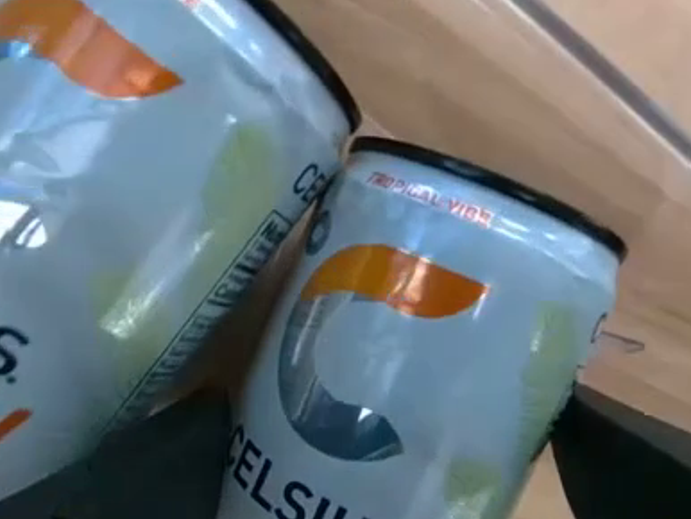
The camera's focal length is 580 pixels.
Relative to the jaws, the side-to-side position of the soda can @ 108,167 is 40 mm to the left.
